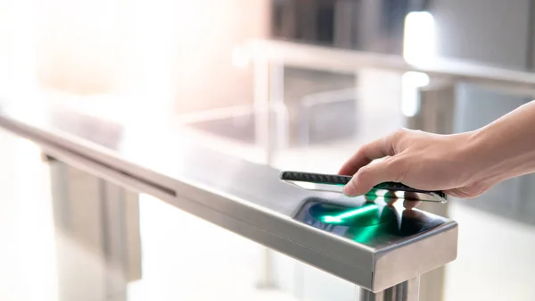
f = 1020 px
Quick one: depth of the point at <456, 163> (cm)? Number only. 83.8
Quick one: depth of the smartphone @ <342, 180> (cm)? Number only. 91.4
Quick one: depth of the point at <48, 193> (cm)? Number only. 121.2
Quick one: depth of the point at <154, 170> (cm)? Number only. 97.1
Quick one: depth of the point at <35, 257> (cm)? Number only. 120.1
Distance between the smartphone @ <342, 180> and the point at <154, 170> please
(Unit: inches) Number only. 7.2
